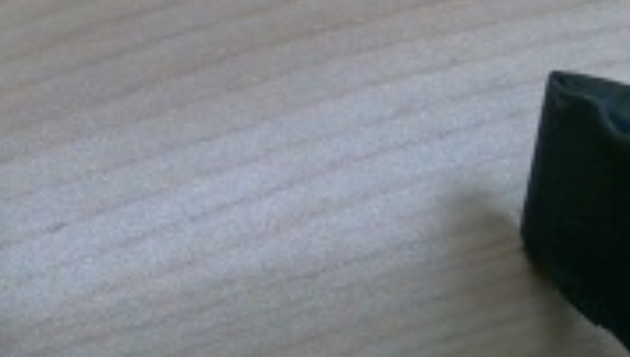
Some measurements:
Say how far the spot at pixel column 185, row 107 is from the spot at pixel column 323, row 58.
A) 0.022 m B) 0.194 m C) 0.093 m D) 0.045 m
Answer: A) 0.022 m
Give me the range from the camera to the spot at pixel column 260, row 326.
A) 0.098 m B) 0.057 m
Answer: A) 0.098 m
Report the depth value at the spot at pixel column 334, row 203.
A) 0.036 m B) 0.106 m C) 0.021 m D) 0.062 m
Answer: B) 0.106 m
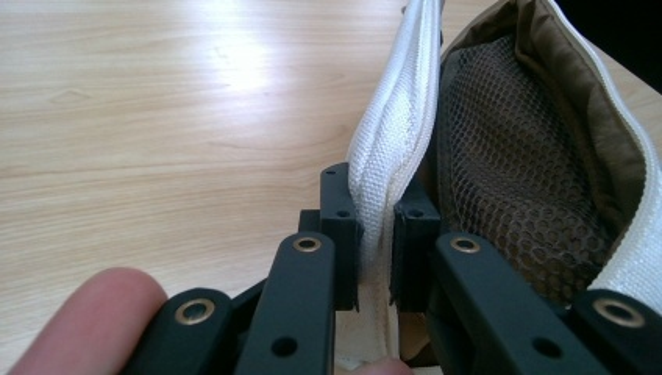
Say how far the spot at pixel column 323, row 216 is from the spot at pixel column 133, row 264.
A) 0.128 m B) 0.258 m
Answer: A) 0.128 m
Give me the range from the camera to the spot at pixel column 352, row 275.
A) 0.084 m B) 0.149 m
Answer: A) 0.084 m
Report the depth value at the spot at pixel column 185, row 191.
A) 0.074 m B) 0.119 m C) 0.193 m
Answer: C) 0.193 m
